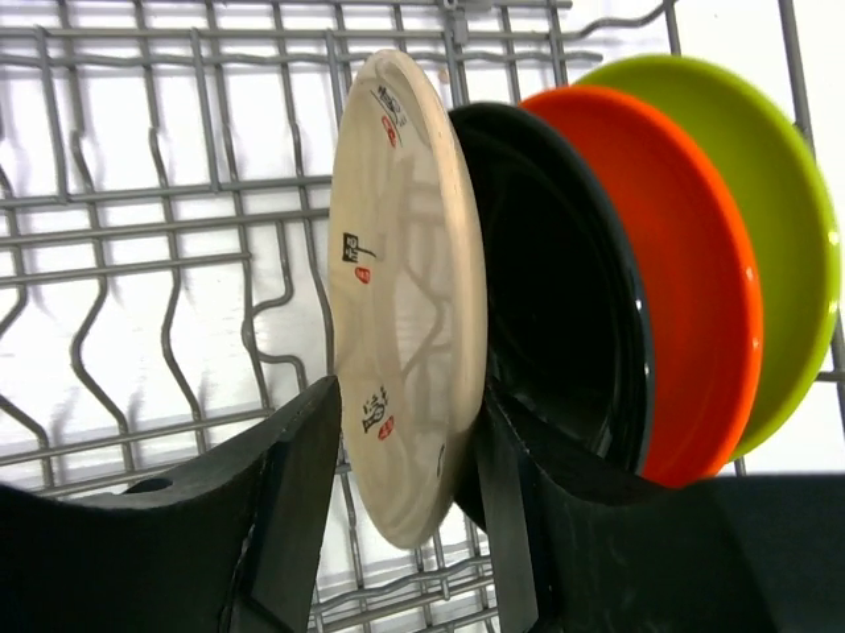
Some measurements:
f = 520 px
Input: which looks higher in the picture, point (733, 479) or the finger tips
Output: the finger tips
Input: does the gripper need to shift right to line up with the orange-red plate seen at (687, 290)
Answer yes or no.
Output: yes
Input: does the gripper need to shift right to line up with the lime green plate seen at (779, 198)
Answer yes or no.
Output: yes
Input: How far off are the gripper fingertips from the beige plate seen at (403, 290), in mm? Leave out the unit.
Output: 30
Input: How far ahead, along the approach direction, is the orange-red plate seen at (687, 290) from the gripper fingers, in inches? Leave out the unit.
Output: 0.6
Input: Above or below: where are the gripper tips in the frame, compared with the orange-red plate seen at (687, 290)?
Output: below
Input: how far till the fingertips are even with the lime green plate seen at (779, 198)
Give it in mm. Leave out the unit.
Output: 34
